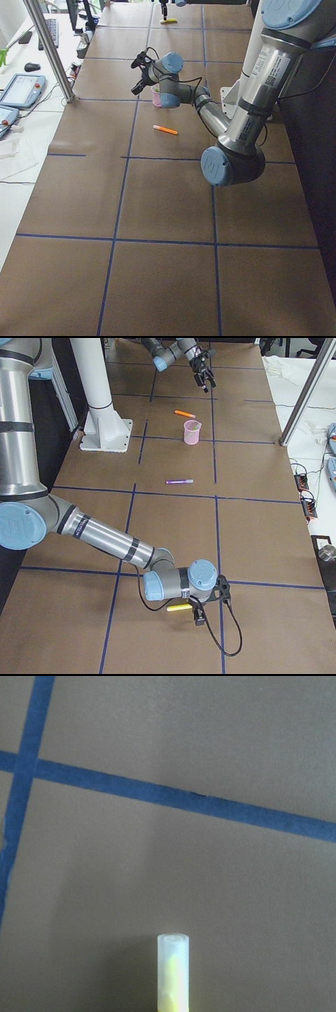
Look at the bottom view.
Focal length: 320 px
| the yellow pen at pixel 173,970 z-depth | 0.161 metres |
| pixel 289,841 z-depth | 0.172 metres |
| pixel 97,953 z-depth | 0.168 metres |
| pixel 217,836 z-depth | 0.170 metres |
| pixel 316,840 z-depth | 0.173 metres |
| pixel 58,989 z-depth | 0.167 metres |
